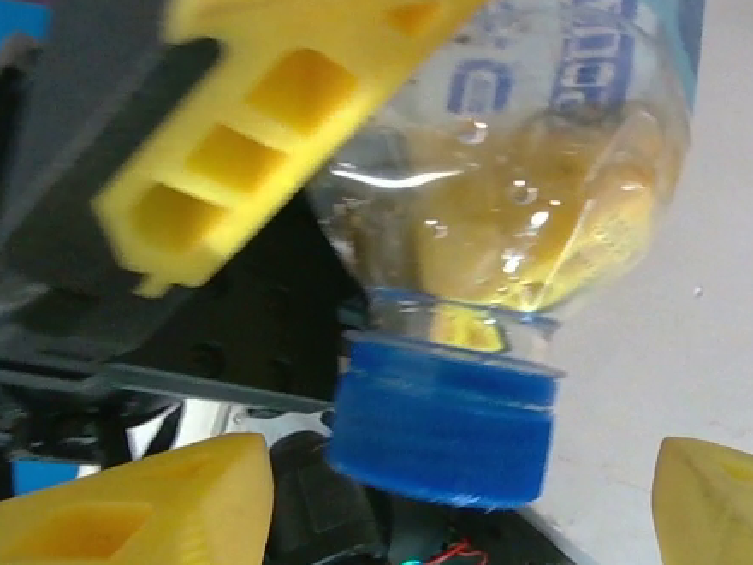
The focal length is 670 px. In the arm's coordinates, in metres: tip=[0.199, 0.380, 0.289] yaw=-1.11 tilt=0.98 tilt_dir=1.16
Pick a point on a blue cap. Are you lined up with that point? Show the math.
Blue cap: pixel (447, 425)
Going straight down, the gripper lands at: (463, 468)
Gap right in the picture ≈ 0.006 m (measured in the arm's xy plane; from this camera angle, the point appears left of the landing spot)
Gap up in the picture ≈ 0.007 m
Picture right, in the arm's axes = (cos(yaw), sin(yaw)) = (cos(-1.11), sin(-1.11)) = (0.445, -0.896)
Picture up, in the arm's axes = (-sin(yaw), cos(yaw)) = (0.896, 0.445)
Move = gap right × picture right + gap up × picture up = 0.006 × (0.445, -0.896) + 0.007 × (0.896, 0.445) = (0.009, -0.002) m
Goal = tip + move = (0.199, 0.380) + (0.009, -0.002) = (0.208, 0.378) m
Distance to move = √(0.009² + (-0.002)²) = 0.009 m
Lined up (within 0.02 m)? 0.009 < 0.02, so yes
